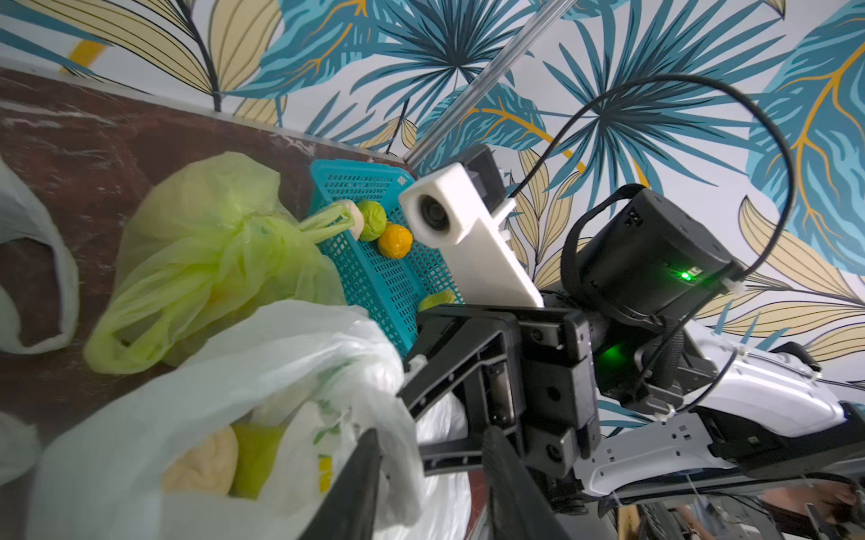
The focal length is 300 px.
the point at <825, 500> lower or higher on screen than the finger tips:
lower
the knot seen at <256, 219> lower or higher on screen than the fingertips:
higher
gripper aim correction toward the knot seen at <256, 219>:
left by 6 inches, then up by 0 inches
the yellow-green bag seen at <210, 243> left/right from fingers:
left by 7 inches
